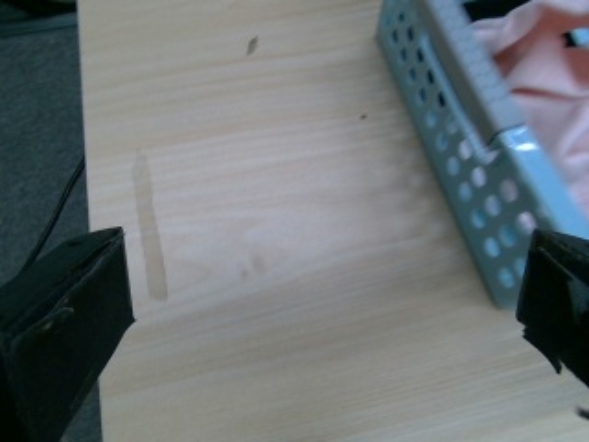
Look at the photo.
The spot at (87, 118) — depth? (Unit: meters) That's 0.239 m.
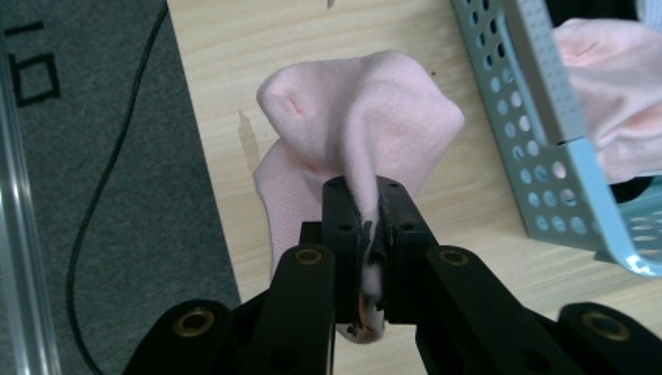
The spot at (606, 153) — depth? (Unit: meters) That's 0.203 m.
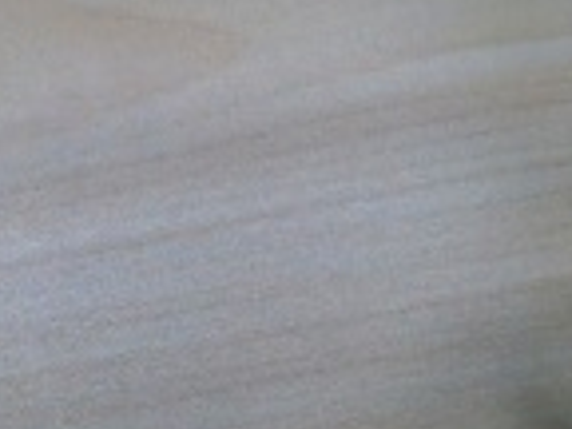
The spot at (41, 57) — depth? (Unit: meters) That's 0.117 m.
